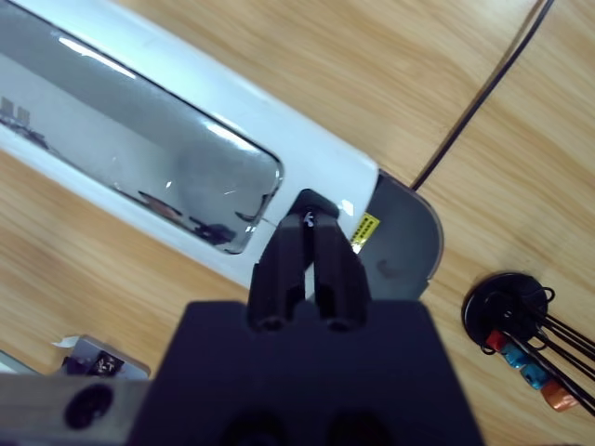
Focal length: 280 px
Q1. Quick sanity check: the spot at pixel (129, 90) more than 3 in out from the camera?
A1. Yes

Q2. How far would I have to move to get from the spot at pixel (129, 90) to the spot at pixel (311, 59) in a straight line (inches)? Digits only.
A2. 9.8

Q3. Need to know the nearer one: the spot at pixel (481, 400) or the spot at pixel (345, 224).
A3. spot at pixel (345, 224)

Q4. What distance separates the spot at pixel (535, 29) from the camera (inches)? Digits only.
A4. 11.4

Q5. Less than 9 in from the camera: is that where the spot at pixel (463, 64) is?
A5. No

